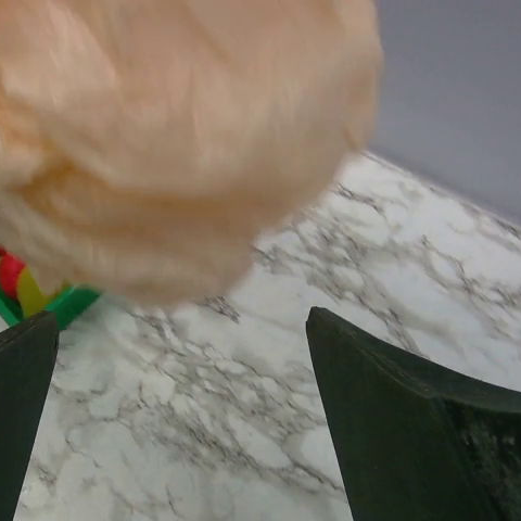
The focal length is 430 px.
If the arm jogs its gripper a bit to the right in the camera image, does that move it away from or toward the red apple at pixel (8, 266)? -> away from
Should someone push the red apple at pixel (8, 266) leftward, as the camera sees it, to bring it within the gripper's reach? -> no
